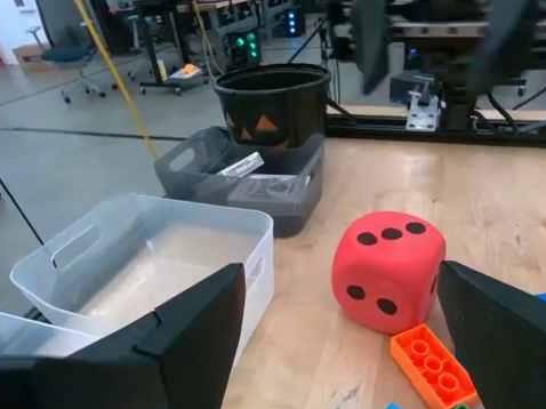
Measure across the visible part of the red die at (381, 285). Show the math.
Actual size ≈ 10.3 cm
Edge pixels: (372, 328), (399, 213)
Apparent size = sqrt((399 - 372)^2 + (328 - 213)^2) = 118 px
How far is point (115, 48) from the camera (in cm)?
445.0
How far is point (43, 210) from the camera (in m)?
2.182
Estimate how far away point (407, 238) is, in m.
0.303
